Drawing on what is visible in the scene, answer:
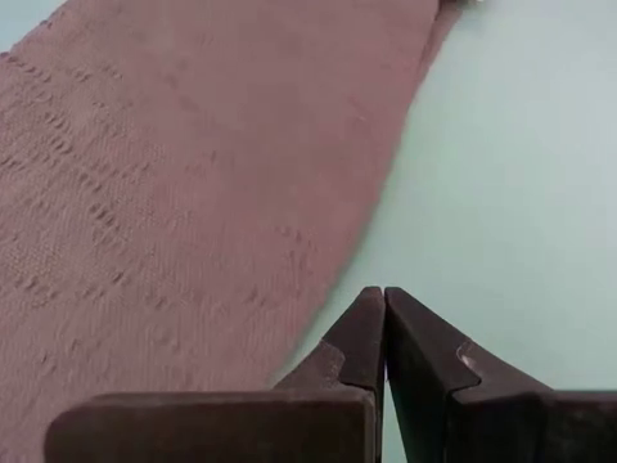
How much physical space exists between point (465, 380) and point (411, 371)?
17 millimetres

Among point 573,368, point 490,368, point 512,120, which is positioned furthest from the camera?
point 512,120

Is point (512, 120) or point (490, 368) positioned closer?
point (490, 368)

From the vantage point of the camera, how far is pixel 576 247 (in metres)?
0.176

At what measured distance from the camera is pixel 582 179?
0.634 ft

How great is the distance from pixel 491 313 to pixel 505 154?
0.086 meters

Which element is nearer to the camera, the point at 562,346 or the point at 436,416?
the point at 436,416

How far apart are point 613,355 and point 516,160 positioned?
99mm

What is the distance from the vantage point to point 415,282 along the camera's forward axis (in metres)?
0.174

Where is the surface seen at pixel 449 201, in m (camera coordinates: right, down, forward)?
(0.067, -0.014, 0.192)

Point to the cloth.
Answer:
[148, 193]

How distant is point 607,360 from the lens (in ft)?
0.497

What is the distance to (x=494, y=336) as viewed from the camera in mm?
160

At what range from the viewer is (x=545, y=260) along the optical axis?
6.86 inches

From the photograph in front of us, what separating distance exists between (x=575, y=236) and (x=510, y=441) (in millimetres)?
173

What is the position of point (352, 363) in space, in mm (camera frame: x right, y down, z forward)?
(7, 21, 66)

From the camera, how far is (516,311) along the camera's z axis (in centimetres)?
16.4

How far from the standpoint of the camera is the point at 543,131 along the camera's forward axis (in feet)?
0.687
